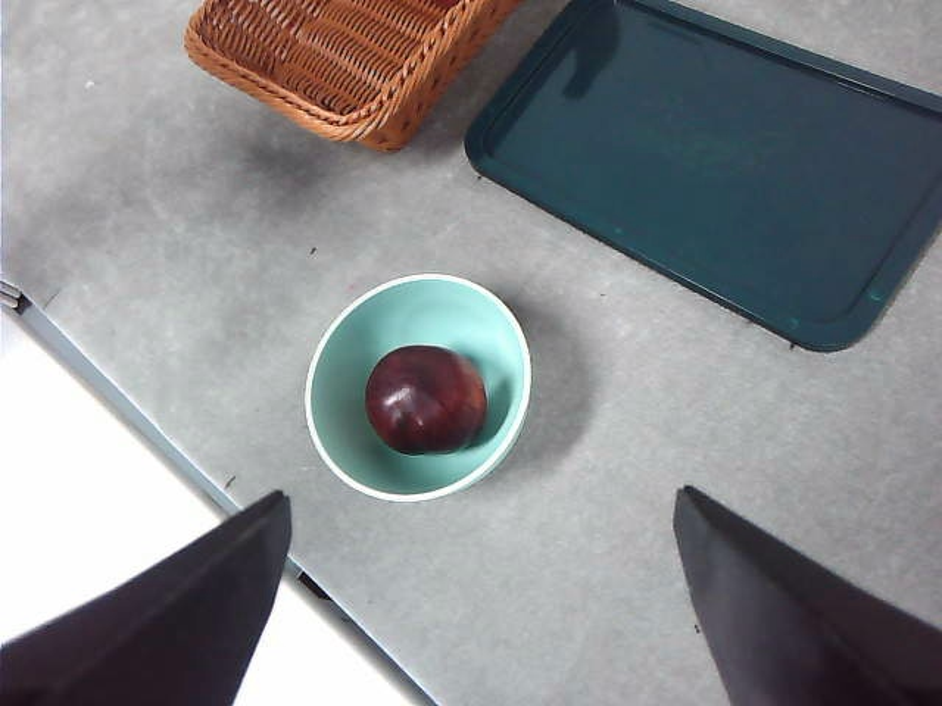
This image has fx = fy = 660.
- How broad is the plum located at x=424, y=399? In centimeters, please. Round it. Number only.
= 6
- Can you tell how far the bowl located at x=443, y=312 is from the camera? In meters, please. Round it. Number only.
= 0.38
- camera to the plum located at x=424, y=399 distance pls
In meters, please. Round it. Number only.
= 0.33
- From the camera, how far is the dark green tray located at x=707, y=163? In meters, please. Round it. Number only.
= 0.39
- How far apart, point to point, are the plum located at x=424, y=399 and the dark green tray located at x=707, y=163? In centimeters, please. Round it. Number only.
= 22
